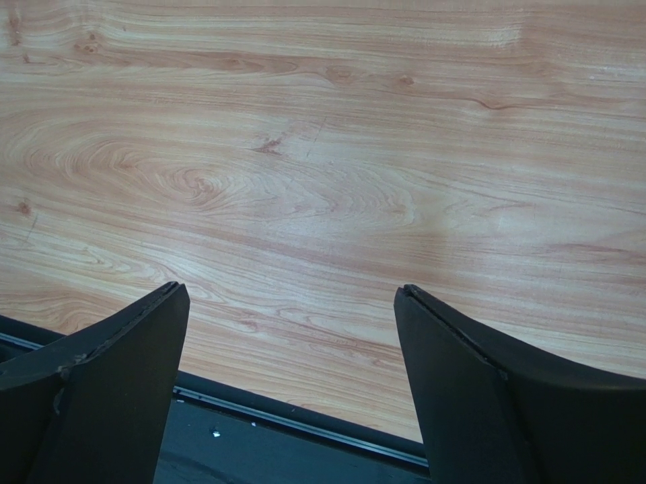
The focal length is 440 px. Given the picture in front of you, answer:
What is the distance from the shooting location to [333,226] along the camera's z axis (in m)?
0.331

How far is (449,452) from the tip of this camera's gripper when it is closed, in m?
0.070

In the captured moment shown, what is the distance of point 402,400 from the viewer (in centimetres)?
33.2

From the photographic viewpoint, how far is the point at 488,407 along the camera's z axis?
0.265 feet

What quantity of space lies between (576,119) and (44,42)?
1.443 ft

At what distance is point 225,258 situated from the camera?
0.356 m

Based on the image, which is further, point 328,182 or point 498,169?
point 328,182

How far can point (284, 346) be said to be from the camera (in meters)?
0.351

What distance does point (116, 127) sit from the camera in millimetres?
368

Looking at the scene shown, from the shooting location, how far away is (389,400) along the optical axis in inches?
13.17

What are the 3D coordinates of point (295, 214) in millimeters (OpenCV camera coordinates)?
(-22, -22, 337)

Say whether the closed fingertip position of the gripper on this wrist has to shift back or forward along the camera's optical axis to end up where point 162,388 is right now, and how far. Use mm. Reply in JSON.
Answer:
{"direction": "back", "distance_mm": 28}

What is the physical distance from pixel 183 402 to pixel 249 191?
198 millimetres

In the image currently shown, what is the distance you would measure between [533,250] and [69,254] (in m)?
0.393

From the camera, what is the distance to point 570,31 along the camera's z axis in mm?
283

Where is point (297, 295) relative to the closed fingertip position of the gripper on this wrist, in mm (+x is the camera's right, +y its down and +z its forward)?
(-9, 26, 195)

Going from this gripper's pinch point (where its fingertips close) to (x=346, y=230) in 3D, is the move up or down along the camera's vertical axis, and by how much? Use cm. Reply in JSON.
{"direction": "up", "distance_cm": 2.6}

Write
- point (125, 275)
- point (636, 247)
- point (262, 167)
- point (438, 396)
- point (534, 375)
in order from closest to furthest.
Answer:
point (534, 375), point (438, 396), point (636, 247), point (262, 167), point (125, 275)

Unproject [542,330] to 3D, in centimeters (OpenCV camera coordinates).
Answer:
(14.8, 6.0, 30.5)

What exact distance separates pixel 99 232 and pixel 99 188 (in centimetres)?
4.0

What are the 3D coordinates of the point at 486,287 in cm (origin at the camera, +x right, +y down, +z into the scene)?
(11.3, 3.2, 31.0)

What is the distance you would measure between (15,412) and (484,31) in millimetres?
325

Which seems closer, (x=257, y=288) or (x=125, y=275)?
(x=257, y=288)

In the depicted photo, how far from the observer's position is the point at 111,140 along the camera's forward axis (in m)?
0.370

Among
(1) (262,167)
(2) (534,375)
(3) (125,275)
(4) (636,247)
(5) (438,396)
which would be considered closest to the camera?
(2) (534,375)

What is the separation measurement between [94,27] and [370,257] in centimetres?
31.1

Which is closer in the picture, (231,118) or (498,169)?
(498,169)
